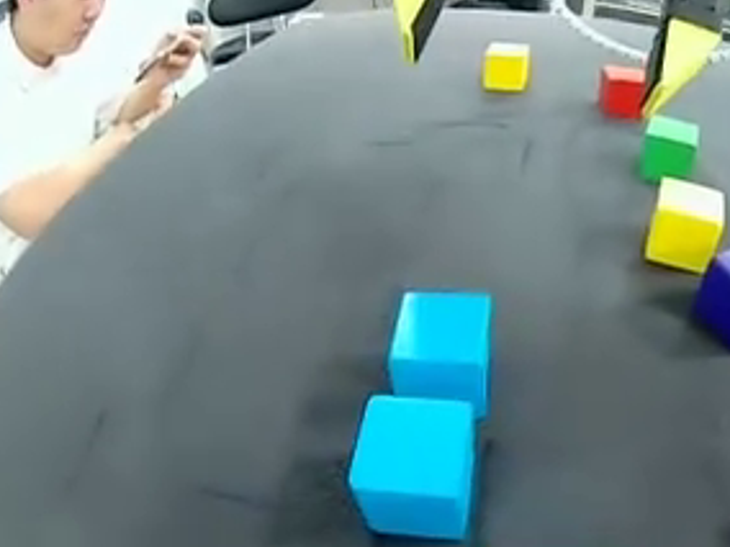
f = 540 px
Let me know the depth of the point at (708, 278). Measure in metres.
The depth is 0.183 m.

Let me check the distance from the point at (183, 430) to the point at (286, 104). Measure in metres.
It comes to 0.306 m.

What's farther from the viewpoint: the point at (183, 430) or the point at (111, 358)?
The farther one is the point at (111, 358).

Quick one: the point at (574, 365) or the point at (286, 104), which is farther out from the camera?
I'd go with the point at (286, 104).

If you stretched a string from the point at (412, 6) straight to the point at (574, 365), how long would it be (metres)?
Around 0.150 m.

